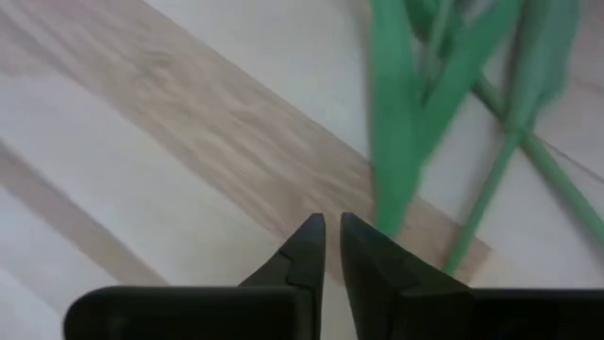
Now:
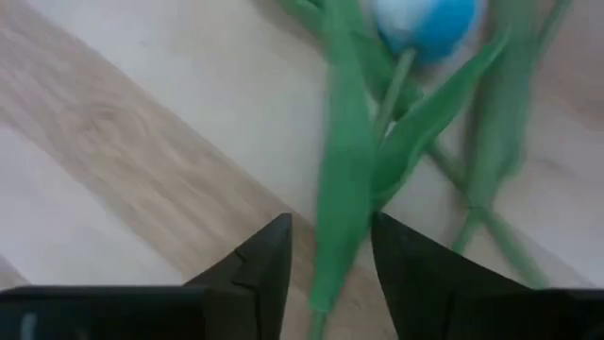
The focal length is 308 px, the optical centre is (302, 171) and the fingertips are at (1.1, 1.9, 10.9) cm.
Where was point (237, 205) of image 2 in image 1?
[290, 141]
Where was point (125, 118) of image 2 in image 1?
[180, 65]
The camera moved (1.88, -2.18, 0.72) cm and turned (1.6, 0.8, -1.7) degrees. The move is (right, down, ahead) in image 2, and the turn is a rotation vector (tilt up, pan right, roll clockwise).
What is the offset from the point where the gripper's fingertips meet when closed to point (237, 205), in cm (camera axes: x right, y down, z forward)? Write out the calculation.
Same point in image 1: (290, 141)
Lens distortion: small
Without the rotation = (290, 141) rotated by (-1.6, -0.8, 1.7) degrees = (286, 149)
Disparity in y = 149 - 205 = -56 px
Pixels from centre = 149 - 171 = -22 px
Depth = (focal length * move down - pixels from centre * move ahead) / disparity = (308 * (-2.18) - (-22) * 0.72) / (-56) = (-671.44 - (-15.84)) / (-56) = -655.6 / (-56) = 11.7 cm
Right of the camera = (x - centre x) * depth / focal length = (237 - 302) * 11.7 / 308 = -2.5 cm
Down from the camera = (y - centre y) * depth / focal length = (205 - 171) * 11.7 / 308 = 1.3 cm
From the fingertips = (right, down, depth) - fingertips = (-2.5, 1.3, 11.7) - (1.1, 1.9, 10.9) = (-3.6, -0.6, 0.8) cm
Between the fingers? maybe
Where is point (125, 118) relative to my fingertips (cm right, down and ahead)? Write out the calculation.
Same point in image 1: (180, 65)
Lens distortion: small
Without the rotation = (180, 65) rotated by (-1.6, -0.8, 1.7) degrees = (179, 70)
Disparity in x = 179 - 125 = 54 px
Pixels from centre = 179 - 302 = -123 px
Depth = (focal length * move right - pixels from centre * move ahead) / disparity = (308 * 1.88 - (-123) * 0.72) / 54 = (579.04 - (-88.56)) / 54 = 667.6 / 54 = 12.4 cm
Right of the camera = (x - centre x) * depth / focal length = (125 - 302) * 12.4 / 308 = -7.1 cm
Down from the camera = (y - centre y) * depth / focal length = (118 - 171) * 12.4 / 308 = -2.1 cm
From the fingertips = (right, down, depth) - fingertips = (-7.1, -2.1, 12.4) - (1.1, 1.9, 10.9) = (-8.2, -4.0, 1.5) cm
Between the fingers? no
